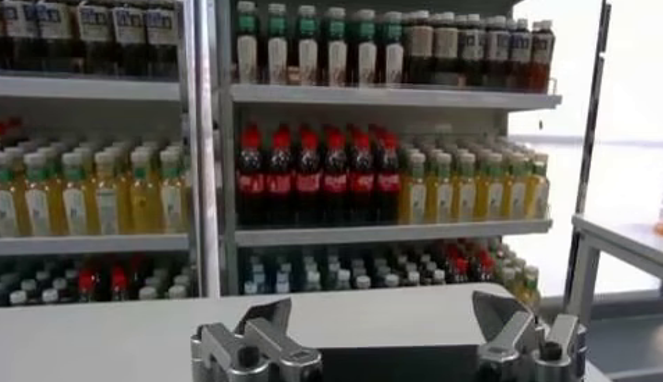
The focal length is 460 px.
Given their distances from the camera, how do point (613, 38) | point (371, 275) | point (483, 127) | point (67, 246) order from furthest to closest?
1. point (613, 38)
2. point (483, 127)
3. point (371, 275)
4. point (67, 246)

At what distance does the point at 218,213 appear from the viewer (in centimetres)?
109.5

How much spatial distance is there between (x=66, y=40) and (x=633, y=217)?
1424 mm

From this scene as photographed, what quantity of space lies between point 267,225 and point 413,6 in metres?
0.836

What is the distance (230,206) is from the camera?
1141 mm

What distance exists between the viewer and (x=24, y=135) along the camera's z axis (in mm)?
1328

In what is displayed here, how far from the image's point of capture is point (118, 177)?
3.787ft

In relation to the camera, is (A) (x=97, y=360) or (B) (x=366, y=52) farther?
(B) (x=366, y=52)

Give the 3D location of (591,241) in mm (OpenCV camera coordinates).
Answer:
(630, 120, 1056)

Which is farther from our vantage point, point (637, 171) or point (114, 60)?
point (637, 171)

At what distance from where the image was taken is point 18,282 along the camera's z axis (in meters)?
1.262

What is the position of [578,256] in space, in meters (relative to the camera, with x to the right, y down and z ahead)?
(0.639, 0.168, 1.128)

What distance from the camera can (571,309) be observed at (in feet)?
3.773

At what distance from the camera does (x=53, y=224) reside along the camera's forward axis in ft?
3.717

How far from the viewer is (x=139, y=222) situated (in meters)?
1.161

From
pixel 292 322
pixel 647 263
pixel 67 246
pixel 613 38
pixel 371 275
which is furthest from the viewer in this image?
pixel 613 38

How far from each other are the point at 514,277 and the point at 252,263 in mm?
765

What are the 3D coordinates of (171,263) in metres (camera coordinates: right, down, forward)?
(-0.457, 0.209, 1.367)

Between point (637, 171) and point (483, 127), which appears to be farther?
point (637, 171)

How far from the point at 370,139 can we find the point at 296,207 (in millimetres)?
269

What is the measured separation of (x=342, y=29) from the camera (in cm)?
116.3

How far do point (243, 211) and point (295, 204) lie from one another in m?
0.130

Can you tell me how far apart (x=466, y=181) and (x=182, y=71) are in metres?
0.746
